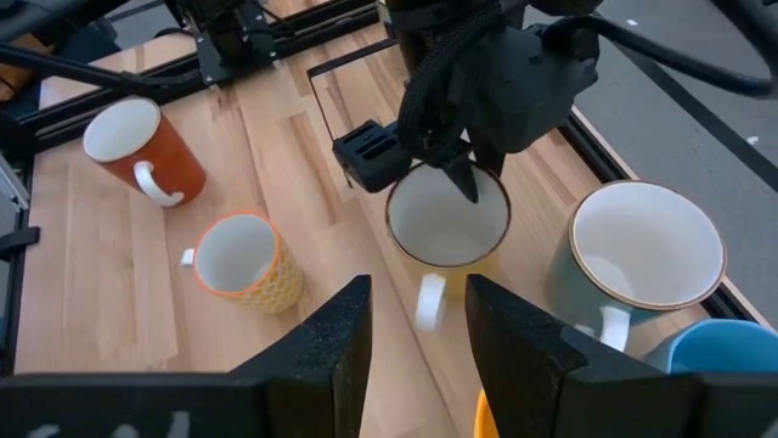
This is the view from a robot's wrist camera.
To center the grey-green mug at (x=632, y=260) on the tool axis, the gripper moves 15.3 cm right and 6.0 cm down.
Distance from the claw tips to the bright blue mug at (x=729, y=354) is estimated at 29.6 cm.
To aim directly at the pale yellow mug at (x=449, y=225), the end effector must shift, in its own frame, down.
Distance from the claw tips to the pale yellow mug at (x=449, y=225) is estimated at 19.4 cm.
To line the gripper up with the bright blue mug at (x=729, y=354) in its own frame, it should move 23.3 cm right and 12.9 cm down.
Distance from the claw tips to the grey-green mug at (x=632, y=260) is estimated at 21.5 cm.
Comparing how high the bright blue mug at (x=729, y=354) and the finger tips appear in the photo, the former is lower.
